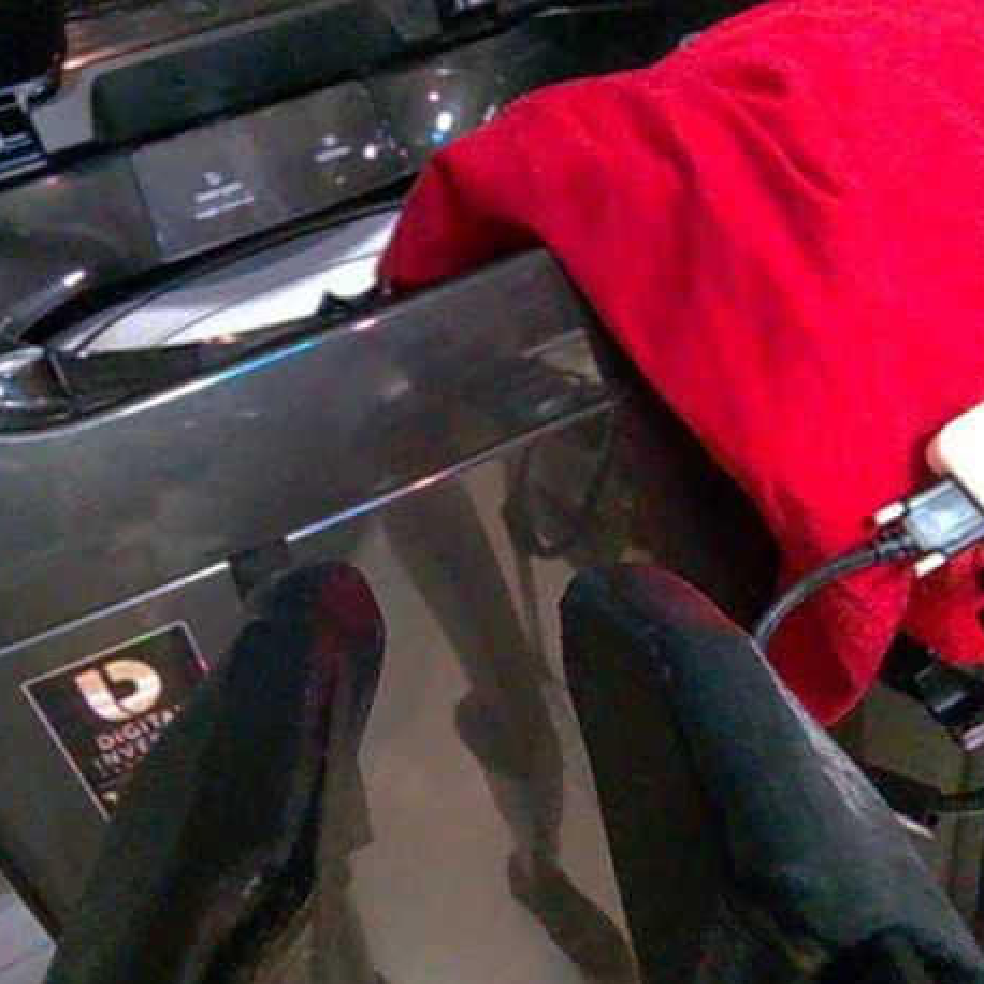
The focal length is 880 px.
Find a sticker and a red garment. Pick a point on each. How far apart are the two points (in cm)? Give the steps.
Sticker: pixel (106, 707), depth ≈ 24.5 cm
Red garment: pixel (813, 213), depth ≈ 25.0 cm
Offset across the image ≈ 24.5 cm
Depth offset = 25.0 - 24.5 = 0.5 cm
Straight-line distance = √(offset across the image² + depth offset²) = √(24.5² + 0.5²) = 24.5 cm
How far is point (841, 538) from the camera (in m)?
0.263
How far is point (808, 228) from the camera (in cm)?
25.1
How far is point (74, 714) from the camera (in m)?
0.242
